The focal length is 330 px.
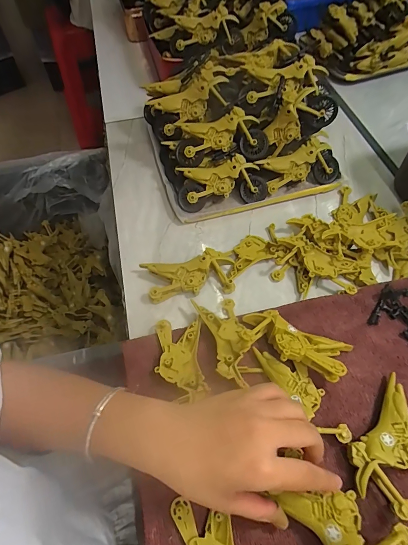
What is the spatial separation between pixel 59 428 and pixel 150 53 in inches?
29.35

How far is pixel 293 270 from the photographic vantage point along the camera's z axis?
38.5 cm

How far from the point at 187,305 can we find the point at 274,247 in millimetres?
125

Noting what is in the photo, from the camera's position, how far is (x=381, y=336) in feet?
1.094

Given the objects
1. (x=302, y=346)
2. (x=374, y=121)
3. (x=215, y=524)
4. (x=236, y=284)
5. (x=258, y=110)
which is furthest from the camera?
(x=374, y=121)

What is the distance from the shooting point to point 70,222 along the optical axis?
76.2 centimetres

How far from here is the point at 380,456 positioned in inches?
10.21

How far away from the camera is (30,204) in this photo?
70.5cm

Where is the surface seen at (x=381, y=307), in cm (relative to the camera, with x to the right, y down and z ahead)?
(18.8, 3.7, 34.6)

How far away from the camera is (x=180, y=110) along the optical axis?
42.0 centimetres

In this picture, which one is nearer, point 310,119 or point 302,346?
point 302,346

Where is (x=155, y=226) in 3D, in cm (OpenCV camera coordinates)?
(-6.3, -5.9, 42.5)

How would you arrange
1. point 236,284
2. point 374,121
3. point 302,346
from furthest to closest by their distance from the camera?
point 374,121 > point 236,284 > point 302,346

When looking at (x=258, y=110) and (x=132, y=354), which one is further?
(x=258, y=110)

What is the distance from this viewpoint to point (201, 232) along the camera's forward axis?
0.422 metres

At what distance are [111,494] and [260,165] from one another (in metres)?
0.414

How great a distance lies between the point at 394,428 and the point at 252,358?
131 millimetres

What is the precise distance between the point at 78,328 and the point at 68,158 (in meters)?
0.326

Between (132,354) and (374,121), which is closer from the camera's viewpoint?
(132,354)

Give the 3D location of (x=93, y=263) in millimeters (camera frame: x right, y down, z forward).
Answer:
(-249, -20, 738)

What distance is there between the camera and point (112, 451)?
23.1 centimetres

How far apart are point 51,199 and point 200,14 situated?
451 mm

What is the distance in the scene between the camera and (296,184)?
0.448 metres
